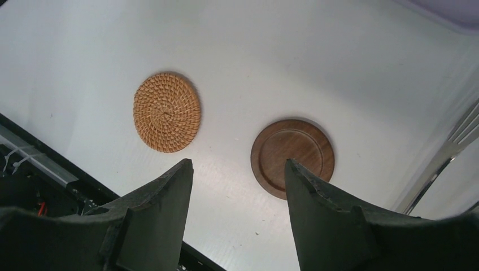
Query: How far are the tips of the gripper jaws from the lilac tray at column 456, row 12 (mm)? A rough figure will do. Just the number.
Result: 231
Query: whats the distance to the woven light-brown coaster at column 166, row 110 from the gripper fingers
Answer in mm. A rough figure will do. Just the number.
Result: 188
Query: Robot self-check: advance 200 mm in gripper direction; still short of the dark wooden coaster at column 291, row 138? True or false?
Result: false
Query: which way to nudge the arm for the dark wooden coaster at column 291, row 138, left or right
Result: right
